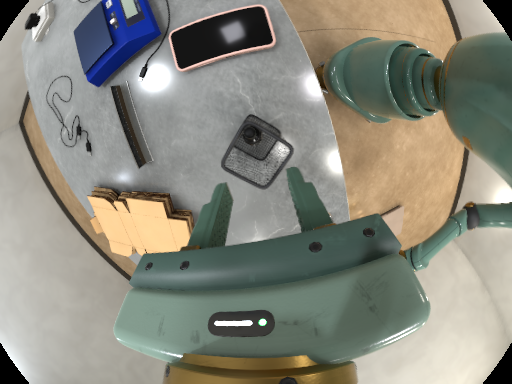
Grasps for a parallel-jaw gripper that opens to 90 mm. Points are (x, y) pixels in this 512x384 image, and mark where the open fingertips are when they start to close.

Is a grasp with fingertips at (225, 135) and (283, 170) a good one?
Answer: Yes

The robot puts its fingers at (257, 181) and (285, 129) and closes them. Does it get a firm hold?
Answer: Yes

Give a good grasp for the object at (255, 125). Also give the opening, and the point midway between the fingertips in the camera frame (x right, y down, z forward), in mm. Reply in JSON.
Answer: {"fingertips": [[225, 134], [285, 168]], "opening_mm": 90, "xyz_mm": [1, -51, 224]}

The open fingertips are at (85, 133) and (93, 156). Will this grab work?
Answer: No

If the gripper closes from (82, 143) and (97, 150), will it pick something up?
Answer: Yes

